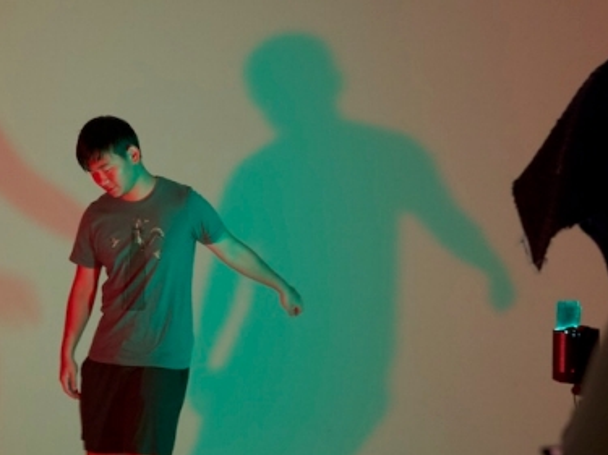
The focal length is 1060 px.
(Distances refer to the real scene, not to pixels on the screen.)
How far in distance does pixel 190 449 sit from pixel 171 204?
1.80 meters

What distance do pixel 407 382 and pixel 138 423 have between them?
2.00 meters

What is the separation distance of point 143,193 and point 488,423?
2.42 m

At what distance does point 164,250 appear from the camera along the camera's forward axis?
140 inches

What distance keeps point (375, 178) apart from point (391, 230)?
26 cm

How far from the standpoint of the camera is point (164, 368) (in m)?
3.54

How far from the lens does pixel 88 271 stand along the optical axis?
12.0 ft

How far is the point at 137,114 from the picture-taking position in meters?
4.99

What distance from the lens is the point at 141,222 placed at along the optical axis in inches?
140

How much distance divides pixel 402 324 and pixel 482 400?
538 millimetres

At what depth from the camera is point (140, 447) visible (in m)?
3.48

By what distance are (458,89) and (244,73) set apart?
41.0 inches

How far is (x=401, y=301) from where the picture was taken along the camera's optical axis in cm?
520

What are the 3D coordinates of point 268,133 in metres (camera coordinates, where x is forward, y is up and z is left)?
(5.10, 0.45, 0.17)

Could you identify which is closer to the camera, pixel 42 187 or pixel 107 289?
pixel 107 289

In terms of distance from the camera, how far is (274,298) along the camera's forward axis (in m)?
5.09

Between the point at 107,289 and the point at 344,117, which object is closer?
the point at 107,289

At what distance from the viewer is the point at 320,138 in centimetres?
516

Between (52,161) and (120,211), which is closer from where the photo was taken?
(120,211)

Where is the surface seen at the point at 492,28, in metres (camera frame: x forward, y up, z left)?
(5.23, 0.96, -0.90)

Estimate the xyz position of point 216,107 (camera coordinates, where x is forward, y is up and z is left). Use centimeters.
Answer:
(505, 57, 42)
